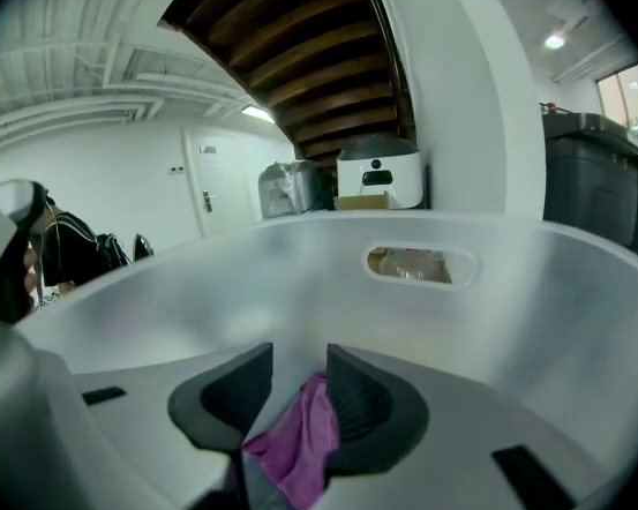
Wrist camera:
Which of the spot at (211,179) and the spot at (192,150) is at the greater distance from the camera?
Of the spot at (211,179) and the spot at (192,150), the one farther from the camera is the spot at (211,179).

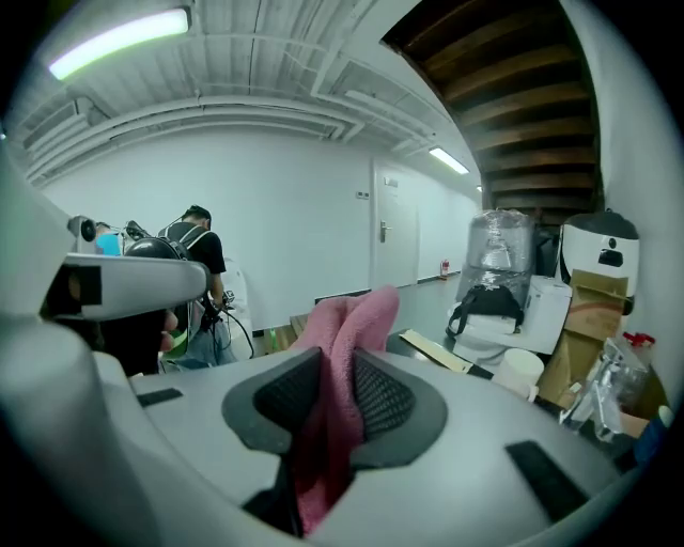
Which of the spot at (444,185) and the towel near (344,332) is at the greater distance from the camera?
Of the spot at (444,185) and the towel near (344,332), the one farther from the camera is the spot at (444,185).

